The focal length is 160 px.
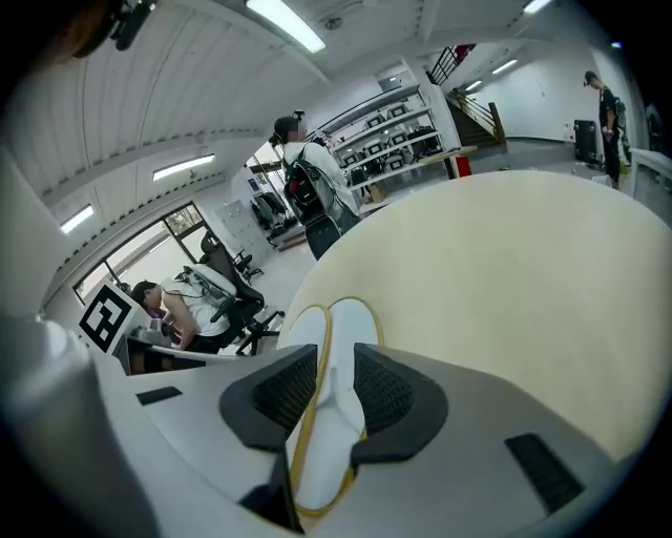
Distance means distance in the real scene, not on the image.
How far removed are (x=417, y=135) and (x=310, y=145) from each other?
2.465 metres

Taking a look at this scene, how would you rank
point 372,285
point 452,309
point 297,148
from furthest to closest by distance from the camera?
point 297,148
point 372,285
point 452,309

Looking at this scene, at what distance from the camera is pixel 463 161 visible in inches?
76.01

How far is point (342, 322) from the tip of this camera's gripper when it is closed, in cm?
16.3

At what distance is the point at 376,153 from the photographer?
2.441 metres

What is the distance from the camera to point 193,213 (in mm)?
3460

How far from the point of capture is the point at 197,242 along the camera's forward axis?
11.642ft

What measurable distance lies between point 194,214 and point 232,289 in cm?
410.8

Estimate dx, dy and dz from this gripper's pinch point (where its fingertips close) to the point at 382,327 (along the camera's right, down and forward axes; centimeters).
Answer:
(8.3, 4.2, 12.0)

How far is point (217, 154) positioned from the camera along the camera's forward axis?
2.714 metres

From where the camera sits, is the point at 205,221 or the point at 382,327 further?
the point at 205,221

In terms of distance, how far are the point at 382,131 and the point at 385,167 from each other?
673 millimetres

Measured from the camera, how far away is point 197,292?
1011 millimetres

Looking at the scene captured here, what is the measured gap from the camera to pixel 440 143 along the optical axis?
7.272 feet

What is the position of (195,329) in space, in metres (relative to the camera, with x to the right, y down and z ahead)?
(-1.023, 0.482, 0.924)

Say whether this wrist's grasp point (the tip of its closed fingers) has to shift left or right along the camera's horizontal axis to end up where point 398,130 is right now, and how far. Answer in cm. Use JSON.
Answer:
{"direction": "right", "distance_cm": 116.4}

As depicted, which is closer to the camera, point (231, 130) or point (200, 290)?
point (200, 290)

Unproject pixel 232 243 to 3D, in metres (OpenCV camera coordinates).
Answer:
(-2.682, -0.587, 3.844)

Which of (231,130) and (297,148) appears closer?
(297,148)

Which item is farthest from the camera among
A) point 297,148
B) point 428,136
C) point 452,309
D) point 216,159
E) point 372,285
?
point 216,159

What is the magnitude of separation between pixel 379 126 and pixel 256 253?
4.254 meters

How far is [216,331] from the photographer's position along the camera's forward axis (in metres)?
1.024

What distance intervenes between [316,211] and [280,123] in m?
0.741

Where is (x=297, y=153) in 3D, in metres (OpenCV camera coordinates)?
(-0.244, -0.780, 0.970)

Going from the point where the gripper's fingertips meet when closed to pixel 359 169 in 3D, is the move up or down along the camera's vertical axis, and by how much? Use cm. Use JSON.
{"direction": "up", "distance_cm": 197.8}

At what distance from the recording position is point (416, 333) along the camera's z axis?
192 mm

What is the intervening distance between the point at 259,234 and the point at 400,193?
3999 mm
